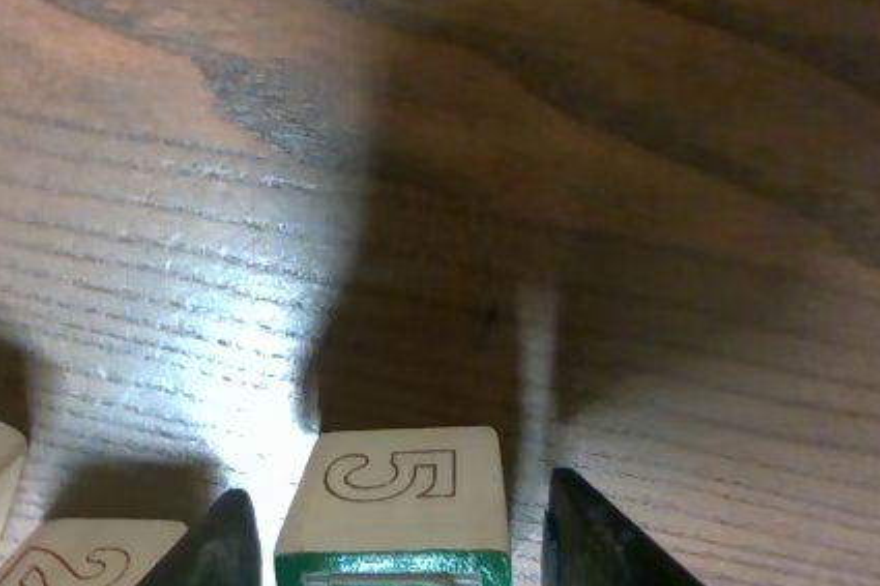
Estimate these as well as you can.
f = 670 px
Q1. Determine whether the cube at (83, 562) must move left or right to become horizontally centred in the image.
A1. right

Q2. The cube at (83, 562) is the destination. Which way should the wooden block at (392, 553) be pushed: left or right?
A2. left

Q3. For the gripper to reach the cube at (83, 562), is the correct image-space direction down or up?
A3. down

